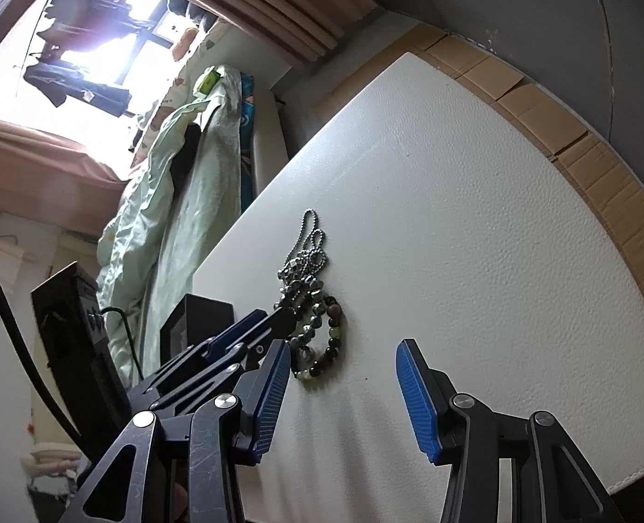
From the camera, how far is pixel x=175, y=414? Answer: Approximately 11.2 cm.
Tell which is farther away: pixel x=309, y=55 or pixel x=383, y=303. Answer: Pixel x=309, y=55.
Of pixel x=154, y=120 and pixel x=442, y=52, which has the smaller depth? Answer: Pixel x=442, y=52.
